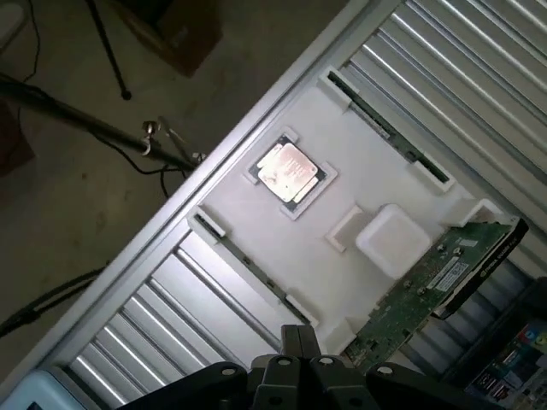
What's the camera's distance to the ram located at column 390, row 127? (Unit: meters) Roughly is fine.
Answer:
0.28 m
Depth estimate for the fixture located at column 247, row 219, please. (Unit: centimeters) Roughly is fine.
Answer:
31 cm
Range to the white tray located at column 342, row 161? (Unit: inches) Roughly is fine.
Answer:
12 in
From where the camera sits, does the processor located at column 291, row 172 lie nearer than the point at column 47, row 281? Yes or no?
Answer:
yes
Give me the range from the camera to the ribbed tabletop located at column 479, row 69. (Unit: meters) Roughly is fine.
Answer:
0.31 m
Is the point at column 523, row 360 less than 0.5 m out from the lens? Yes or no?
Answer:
yes
